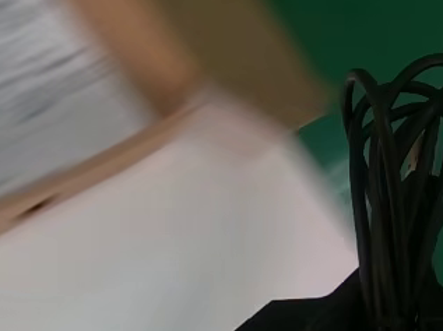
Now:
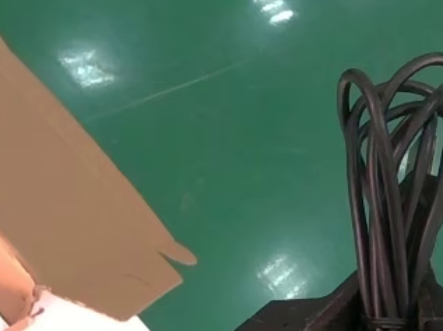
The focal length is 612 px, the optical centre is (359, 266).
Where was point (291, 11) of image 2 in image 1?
out of view
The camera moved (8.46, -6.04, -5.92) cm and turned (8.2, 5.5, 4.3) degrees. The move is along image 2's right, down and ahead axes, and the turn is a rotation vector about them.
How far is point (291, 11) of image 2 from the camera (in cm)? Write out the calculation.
Same point in image 1: out of view, so can't triangulate
Depth by eye: about 78.8 cm
